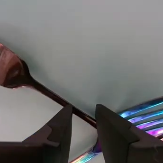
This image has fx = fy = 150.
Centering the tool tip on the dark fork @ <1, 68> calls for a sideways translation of 59 mm to the left.
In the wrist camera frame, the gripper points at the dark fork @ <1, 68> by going up.
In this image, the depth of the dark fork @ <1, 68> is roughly 110 mm.
